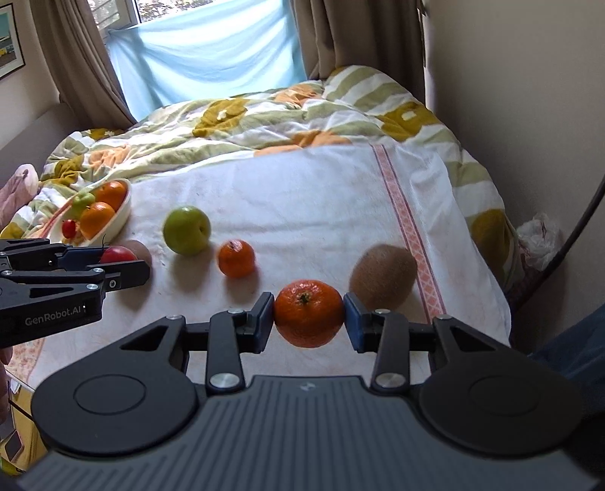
If the camera had to face away from the green apple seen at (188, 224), which way would it rotate, right or left? right
Starting from the middle of the photo, should the arm slide right or left to avoid the green apple? right
Turn the image a quarter turn anticlockwise: which of the green apple or the orange seen at (309, 309) is then nearer the right-hand edge? the orange
Would the plastic bag seen at (539, 234) have to move leftward in the picture to reach its centre? yes
Assuming identical actual sizes, which would cover more pixels: the green apple or the orange seen at (309, 309)? the orange
Which would be harder to squeeze onto a nearly full shelf, the orange seen at (309, 309) or the green apple? the green apple
